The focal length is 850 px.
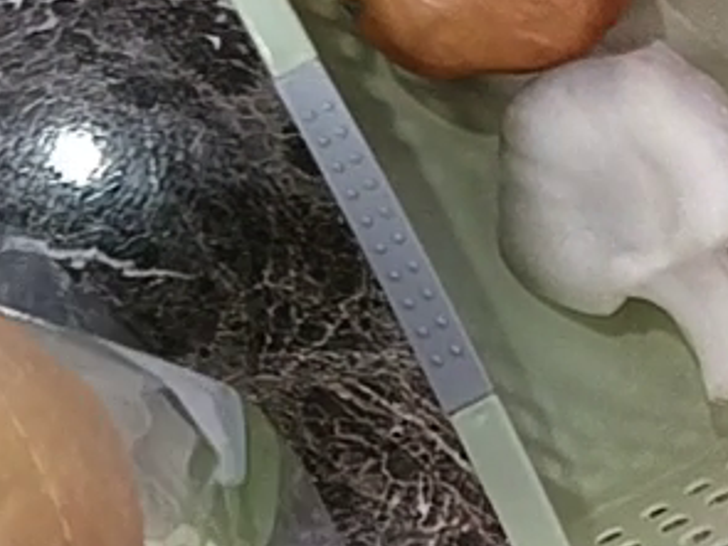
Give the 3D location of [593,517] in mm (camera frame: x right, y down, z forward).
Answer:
(71, 72, 243)

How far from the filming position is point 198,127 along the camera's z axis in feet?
0.865

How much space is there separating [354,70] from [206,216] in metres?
0.065

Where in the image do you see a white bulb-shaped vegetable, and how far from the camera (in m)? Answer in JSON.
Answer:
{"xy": [630, 193], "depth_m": 0.225}

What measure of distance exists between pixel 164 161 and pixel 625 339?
6.05 inches

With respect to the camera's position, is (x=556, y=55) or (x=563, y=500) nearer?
(x=556, y=55)

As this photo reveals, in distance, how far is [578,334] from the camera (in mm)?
250

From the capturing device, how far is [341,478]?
0.249m

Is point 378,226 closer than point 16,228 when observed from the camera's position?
Yes

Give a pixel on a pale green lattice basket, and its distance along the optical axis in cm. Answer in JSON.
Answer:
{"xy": [383, 231], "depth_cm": 17.3}

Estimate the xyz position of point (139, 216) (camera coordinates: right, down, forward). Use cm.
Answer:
(-7.1, -1.8, 26.0)

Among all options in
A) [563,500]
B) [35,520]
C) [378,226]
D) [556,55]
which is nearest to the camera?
[35,520]

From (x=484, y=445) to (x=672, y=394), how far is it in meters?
0.106

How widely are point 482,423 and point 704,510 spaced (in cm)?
8.4

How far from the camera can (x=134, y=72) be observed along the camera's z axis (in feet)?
0.874

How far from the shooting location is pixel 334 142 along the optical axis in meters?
0.176

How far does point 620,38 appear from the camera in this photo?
0.262 meters

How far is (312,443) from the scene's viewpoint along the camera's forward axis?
25.0 centimetres

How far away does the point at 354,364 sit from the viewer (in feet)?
0.832
